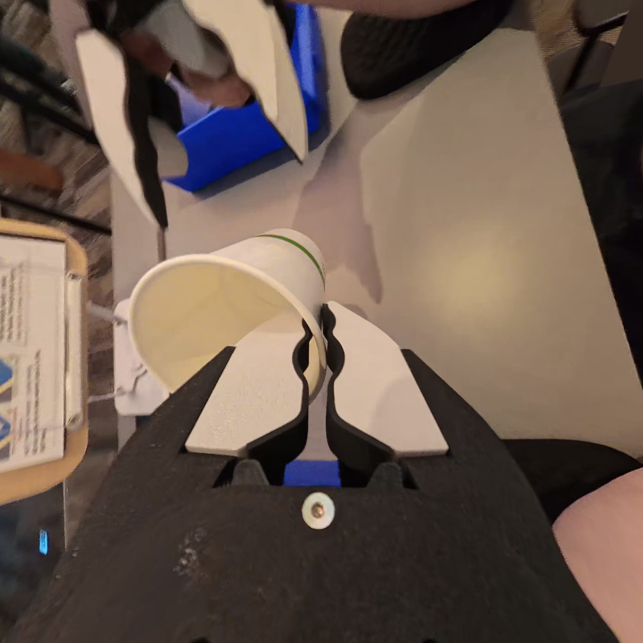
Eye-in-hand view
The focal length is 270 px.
the spot at (630, 568) further from lens than the spot at (412, 432)
Answer yes or no. -> Yes.
What's the distance from my viewpoint to the spot at (211, 160)? -> 40.6 centimetres.
What's the range from the camera to the spot at (365, 232)? -> 33.4 centimetres.
Compare the spot at (515, 274) with the spot at (89, 254): which one is closer to the camera? -> The spot at (515, 274).
What is the distance between the spot at (515, 274) and the spot at (630, 568), measured point to point? -> 22.7 centimetres.
Based on this photo, what's the distance between the spot at (545, 244) and the spot at (211, 160)? -> 44.0 centimetres.
